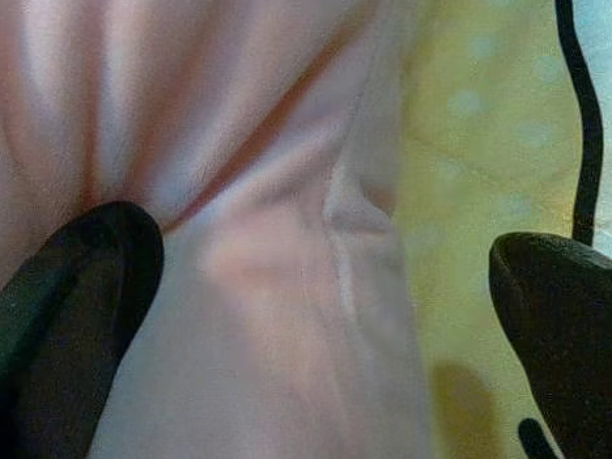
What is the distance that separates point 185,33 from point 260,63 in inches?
0.65

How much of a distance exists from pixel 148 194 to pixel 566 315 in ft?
0.252

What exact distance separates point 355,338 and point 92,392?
2.11 inches

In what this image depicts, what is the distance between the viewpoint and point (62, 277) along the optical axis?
0.071 m

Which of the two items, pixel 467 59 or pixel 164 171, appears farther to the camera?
pixel 467 59

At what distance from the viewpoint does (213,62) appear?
0.321ft

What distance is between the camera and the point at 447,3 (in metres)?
0.205

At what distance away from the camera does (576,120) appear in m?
0.163

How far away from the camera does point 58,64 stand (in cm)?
8.3

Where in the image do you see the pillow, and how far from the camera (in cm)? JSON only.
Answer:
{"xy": [188, 84], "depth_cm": 9.7}

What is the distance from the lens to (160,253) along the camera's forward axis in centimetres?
10.2

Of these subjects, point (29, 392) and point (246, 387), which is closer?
point (29, 392)

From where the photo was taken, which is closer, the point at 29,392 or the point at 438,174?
the point at 29,392

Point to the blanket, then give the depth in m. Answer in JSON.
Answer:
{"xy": [489, 84], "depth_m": 0.178}

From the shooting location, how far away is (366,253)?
0.124 m

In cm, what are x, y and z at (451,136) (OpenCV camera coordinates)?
(4.7, -3.0, 17.1)

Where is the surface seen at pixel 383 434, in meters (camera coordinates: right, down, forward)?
(0.015, 0.040, 0.106)

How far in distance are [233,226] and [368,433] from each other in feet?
0.159

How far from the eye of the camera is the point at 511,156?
163 millimetres
